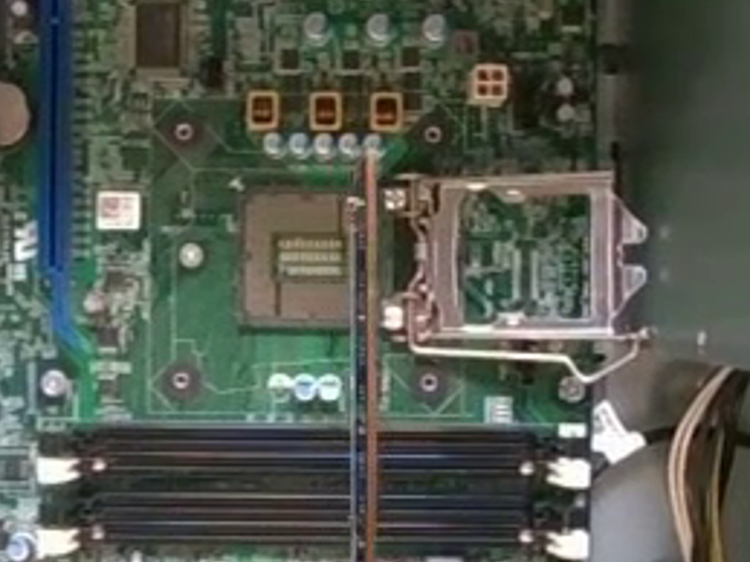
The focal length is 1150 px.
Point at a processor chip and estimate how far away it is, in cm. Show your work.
Pixel: (296, 256)
Opposite edges: (295, 192), (295, 325)
Size in the image = 325 - 192 = 133 px
Real size ≈ 4.0 cm
Distance = focal length · real size / size in the image = 1150 · 4.0 / 133 = 34.6 cm
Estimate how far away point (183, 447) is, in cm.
34.5
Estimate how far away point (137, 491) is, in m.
0.344
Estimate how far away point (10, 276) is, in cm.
34.9
